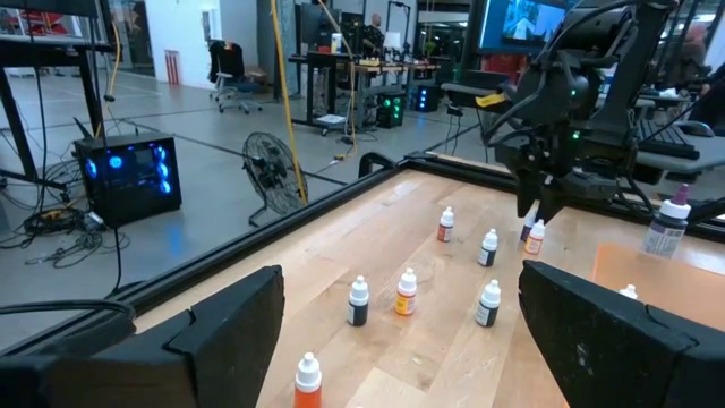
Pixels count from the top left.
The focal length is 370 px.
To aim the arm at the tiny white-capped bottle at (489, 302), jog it 109mm to the right and 151mm down.
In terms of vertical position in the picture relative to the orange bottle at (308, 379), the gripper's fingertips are further up.
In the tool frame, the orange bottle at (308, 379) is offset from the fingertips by 50mm to the left, 142mm down and 100mm forward.
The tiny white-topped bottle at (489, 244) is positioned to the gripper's right.
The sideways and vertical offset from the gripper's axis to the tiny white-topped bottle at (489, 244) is 144mm to the right and 144mm down.
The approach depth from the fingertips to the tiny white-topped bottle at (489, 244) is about 320mm.
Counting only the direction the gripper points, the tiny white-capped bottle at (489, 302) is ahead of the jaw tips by 206mm.
